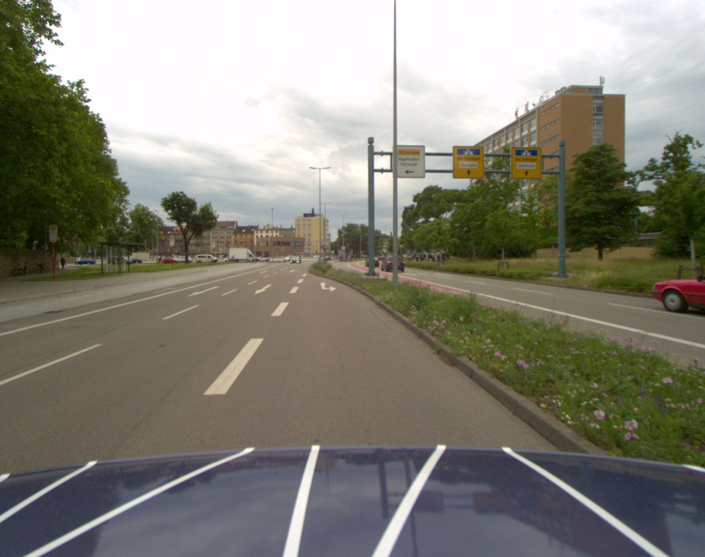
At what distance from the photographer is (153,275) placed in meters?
28.6

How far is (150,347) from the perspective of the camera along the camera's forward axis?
279 inches

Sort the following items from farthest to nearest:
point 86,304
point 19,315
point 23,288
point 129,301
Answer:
point 23,288, point 129,301, point 86,304, point 19,315

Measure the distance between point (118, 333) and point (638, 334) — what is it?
1150cm

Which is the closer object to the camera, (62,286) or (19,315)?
(19,315)

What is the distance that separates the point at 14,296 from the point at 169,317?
9.61 meters

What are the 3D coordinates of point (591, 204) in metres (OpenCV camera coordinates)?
(22.76, -7.23, 38.22)

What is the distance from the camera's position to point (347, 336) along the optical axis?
7833 millimetres

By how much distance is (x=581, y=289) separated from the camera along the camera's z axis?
747 inches

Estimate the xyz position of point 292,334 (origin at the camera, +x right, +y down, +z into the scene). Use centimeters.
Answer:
(-137, 121, 806)

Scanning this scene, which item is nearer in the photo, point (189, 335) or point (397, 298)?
point (189, 335)

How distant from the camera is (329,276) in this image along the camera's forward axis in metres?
25.3

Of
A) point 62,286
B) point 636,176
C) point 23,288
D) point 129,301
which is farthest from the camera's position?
point 636,176

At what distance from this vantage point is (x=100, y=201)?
25689 mm

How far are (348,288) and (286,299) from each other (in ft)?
13.8

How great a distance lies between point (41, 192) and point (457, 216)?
4588 cm

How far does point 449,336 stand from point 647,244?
40.8 metres

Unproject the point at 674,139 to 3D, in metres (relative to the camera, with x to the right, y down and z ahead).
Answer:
(26.90, -11.78, 33.82)

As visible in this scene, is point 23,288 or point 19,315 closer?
point 19,315

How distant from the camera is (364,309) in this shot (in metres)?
11.5

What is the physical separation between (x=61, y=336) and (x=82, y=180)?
2126 centimetres

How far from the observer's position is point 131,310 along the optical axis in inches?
485

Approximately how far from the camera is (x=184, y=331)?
8.61m
